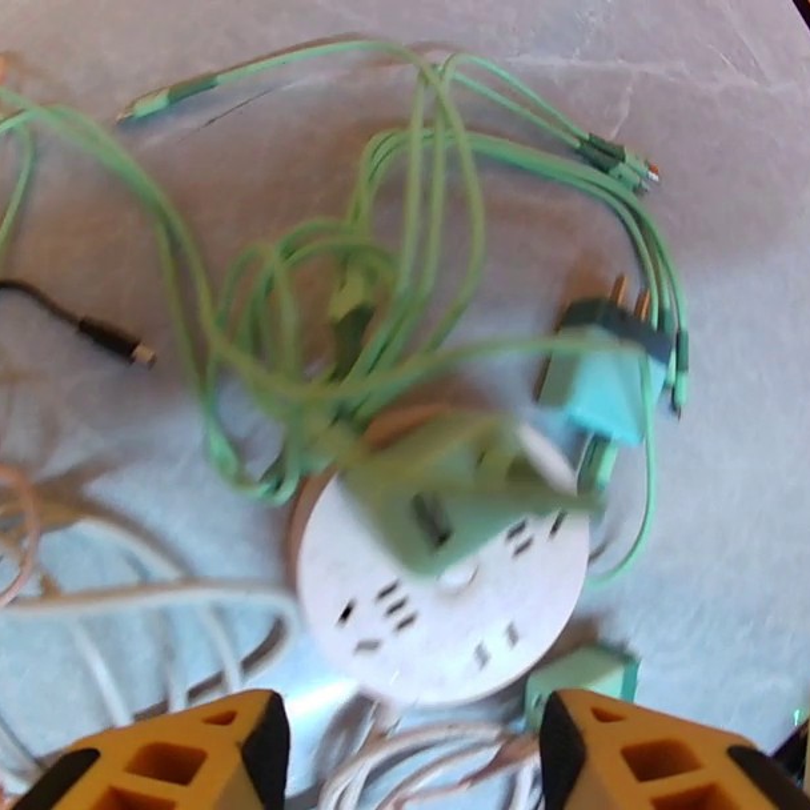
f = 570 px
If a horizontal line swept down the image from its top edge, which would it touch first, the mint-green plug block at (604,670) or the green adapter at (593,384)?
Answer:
the green adapter
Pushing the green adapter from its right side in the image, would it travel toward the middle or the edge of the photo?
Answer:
the middle
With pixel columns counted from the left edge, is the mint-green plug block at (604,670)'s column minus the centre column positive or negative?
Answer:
positive
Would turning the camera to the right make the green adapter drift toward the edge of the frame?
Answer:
no
